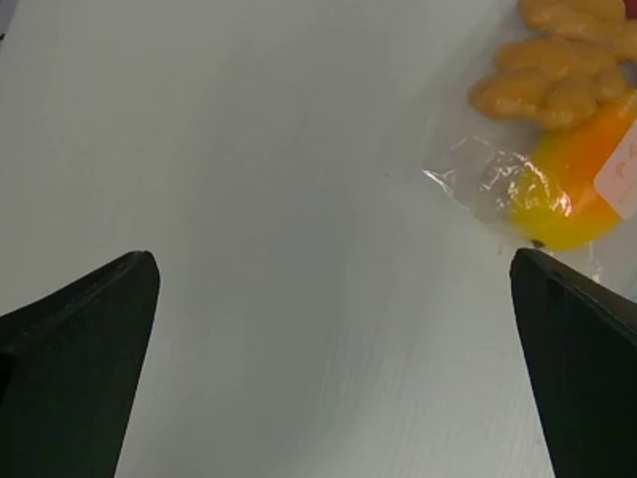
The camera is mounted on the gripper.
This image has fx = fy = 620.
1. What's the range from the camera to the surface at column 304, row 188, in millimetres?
396 mm
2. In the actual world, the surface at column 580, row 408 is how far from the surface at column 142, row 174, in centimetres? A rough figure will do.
33 cm
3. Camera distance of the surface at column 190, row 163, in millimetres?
396 mm
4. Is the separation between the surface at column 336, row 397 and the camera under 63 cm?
yes
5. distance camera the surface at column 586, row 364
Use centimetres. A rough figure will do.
11 cm
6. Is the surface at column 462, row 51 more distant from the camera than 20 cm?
yes
